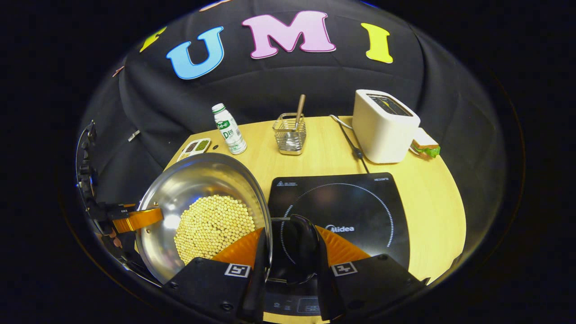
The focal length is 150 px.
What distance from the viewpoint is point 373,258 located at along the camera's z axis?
60 mm

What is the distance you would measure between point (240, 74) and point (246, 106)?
0.661 feet

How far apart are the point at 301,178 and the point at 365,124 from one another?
0.249 m

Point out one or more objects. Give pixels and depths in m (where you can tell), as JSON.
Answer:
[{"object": "sandwich", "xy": [425, 146]}, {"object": "white toaster", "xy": [382, 125], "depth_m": 0.266}, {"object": "wire utensil holder", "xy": [290, 133]}, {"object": "cable", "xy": [353, 144]}, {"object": "black induction cooktop", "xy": [355, 203], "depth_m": 0.247}, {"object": "white drink bottle", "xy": [230, 129], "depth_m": 0.418}]

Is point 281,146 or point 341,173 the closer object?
point 341,173

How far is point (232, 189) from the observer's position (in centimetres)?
21.2

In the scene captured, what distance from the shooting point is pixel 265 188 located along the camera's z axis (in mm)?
379

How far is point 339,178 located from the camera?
0.296 meters

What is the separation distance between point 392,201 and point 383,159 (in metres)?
0.156

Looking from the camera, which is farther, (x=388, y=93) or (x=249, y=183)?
(x=388, y=93)

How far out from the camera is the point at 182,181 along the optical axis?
211 mm

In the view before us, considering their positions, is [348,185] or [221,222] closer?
[221,222]

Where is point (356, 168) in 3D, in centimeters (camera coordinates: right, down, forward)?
(18.6, 0.9, 36.7)

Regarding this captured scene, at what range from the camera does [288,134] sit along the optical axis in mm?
393

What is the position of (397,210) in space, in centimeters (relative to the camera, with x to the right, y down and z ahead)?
(21.3, 9.9, 21.1)

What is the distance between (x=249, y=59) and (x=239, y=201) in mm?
648

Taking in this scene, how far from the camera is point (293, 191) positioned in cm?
29.6

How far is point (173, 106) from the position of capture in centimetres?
55.7
